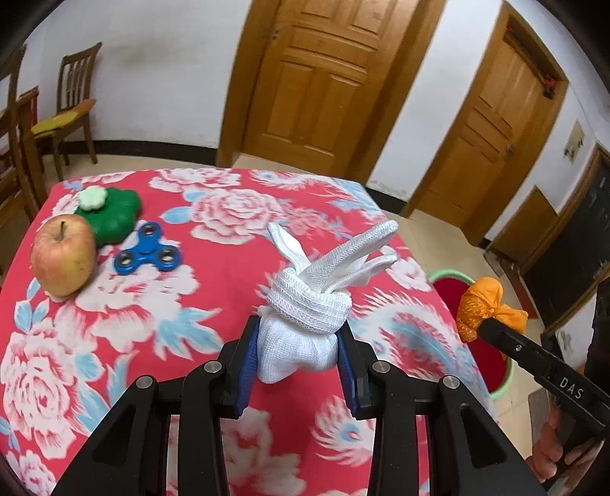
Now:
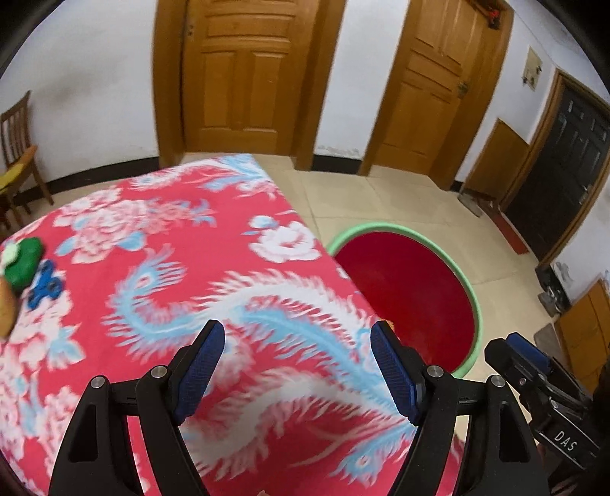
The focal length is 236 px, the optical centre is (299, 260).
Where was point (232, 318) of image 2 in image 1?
[385, 326]
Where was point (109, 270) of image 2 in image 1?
[253, 258]
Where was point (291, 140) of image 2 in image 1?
[346, 168]
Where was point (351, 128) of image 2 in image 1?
[405, 170]
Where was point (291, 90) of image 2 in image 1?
[357, 120]
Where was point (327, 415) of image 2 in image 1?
hidden
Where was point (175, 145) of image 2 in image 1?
[235, 143]
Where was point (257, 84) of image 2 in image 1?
[327, 106]
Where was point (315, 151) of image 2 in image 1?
[368, 184]
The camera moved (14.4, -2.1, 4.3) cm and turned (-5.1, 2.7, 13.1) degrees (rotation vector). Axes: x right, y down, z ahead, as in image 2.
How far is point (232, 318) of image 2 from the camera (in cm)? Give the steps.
In image 1: (385, 326)
Lens distortion: too large to triangulate
Depth by eye ≈ 18.8 cm
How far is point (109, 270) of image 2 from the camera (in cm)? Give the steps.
In image 1: (253, 258)
Lens distortion: too large to triangulate
Depth by eye ≈ 19.2 cm
